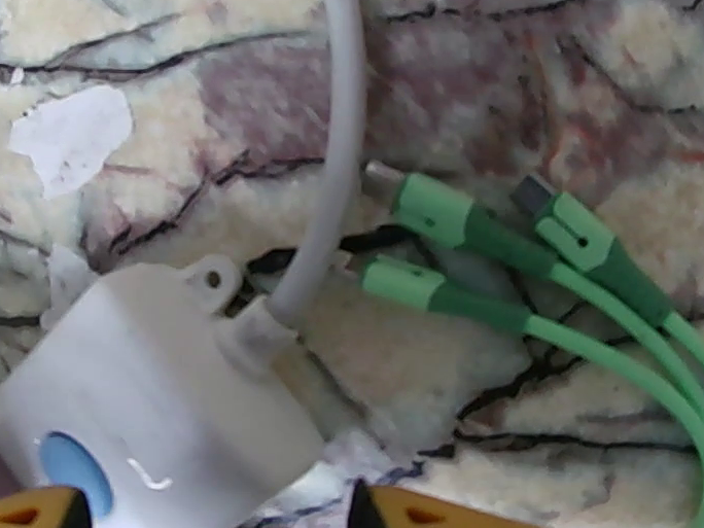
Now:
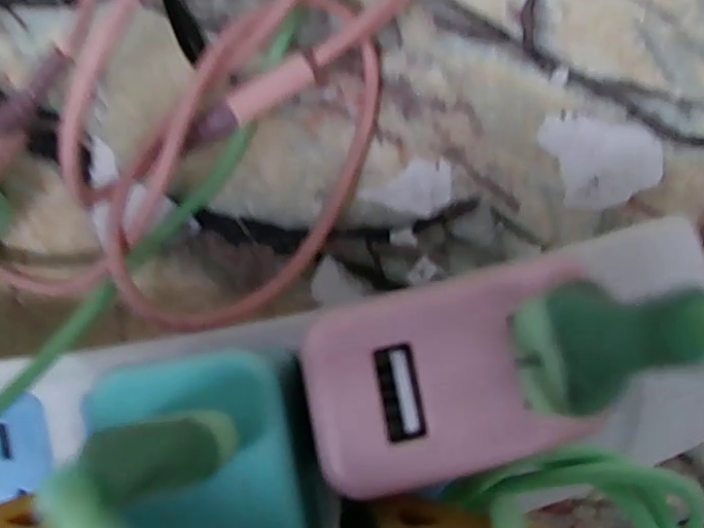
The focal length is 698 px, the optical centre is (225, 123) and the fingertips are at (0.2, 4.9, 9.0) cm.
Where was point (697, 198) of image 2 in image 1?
[181, 129]
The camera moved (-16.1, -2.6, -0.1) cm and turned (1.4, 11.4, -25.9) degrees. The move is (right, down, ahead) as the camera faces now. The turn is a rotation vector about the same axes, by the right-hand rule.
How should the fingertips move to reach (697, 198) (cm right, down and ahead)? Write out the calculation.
Match in image 1: (181, 129)
Lens distortion: too large to triangulate
Estimated depth: about 14.6 cm
Right of the camera: about 12.2 cm
Down from the camera: about 1.9 cm
From the fingertips = (right, down, depth) - fingertips = (12.2, 1.9, 14.6) - (0.2, 4.9, 9.0) = (12.0, -3.0, 5.6) cm
Between the fingers? no
